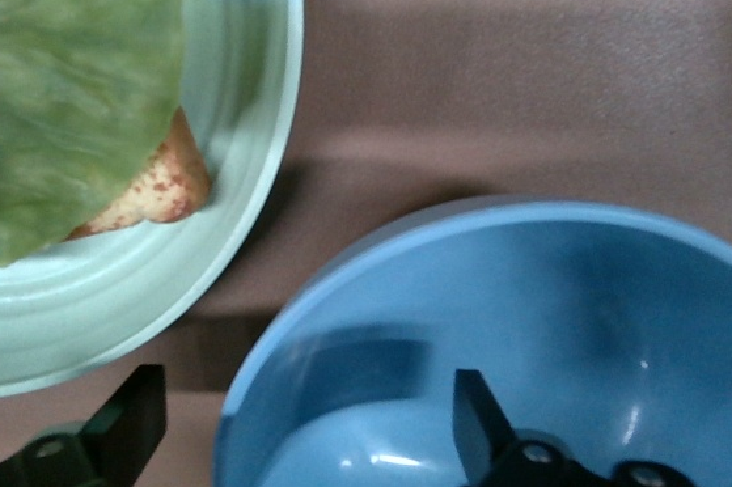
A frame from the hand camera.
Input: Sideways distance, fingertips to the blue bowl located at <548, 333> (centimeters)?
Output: right 7.2
